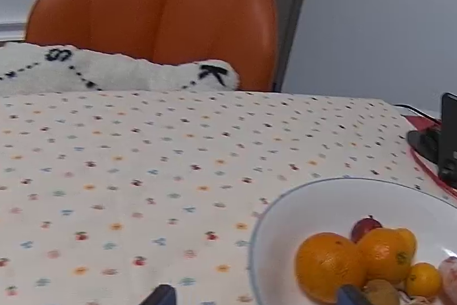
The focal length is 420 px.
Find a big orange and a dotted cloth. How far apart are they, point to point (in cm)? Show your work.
Big orange: pixel (328, 265), depth ≈ 23.3 cm
Dotted cloth: pixel (35, 182), depth ≈ 29.6 cm
Offset in the image plane ≈ 21.7 cm
Depth offset = 29.6 - 23.3 = 6.3 cm
Total distance = sqrt(offset in the image plane^2 + depth offset^2) = sqrt(21.7^2 + 6.3^2) = 22.6 cm
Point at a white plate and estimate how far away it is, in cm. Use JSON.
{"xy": [376, 191], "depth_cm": 31.2}
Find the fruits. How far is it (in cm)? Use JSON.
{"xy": [376, 268], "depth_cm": 24.8}
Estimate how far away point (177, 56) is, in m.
0.752
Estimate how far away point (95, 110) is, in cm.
41.0
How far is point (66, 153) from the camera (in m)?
0.337
